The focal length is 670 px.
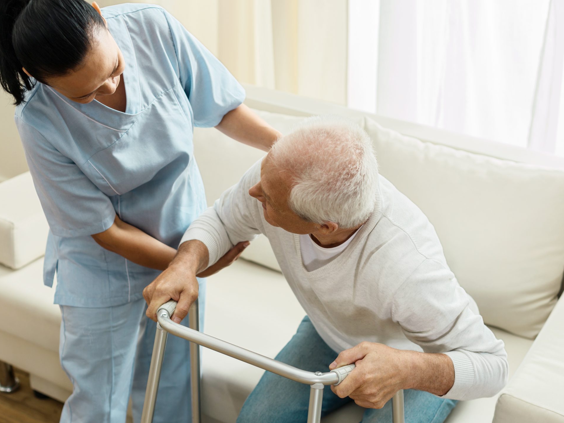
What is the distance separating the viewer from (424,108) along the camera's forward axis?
2293 millimetres

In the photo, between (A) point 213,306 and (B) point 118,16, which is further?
(A) point 213,306

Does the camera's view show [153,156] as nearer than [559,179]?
Yes

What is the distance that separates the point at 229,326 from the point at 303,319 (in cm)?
21

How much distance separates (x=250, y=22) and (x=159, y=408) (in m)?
1.43

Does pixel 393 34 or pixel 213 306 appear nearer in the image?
pixel 213 306

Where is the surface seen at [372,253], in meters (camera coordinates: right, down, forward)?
(0.16, 0.07, 1.20)

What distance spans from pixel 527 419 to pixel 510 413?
31mm

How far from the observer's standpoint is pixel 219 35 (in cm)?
255

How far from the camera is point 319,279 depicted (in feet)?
4.16

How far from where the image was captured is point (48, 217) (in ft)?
4.30

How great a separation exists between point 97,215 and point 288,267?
39 cm

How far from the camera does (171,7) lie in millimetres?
2608

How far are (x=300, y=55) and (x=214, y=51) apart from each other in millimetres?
380

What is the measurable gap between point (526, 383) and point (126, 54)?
0.99 m

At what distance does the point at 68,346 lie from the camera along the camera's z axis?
4.61 feet

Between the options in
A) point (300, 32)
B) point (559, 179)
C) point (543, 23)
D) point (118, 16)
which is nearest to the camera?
point (118, 16)

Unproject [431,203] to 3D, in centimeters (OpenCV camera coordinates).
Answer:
(38, -2, 173)

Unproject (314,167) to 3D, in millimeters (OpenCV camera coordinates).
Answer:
(51, -69, 1071)

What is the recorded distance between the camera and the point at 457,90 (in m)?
2.17

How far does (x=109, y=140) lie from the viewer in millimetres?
1256

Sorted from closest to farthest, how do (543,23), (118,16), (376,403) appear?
(376,403), (118,16), (543,23)

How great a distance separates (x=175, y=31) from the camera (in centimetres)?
135
